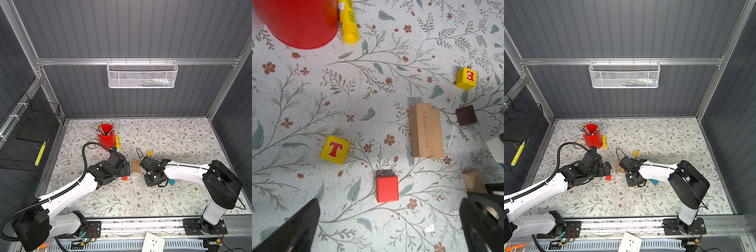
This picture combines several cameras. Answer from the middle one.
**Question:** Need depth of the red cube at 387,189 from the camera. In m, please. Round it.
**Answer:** 0.20 m

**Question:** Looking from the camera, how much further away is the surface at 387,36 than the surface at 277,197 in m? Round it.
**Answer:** 0.07 m

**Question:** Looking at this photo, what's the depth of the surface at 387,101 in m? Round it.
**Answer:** 0.23 m

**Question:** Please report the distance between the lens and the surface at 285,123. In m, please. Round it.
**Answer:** 0.20 m

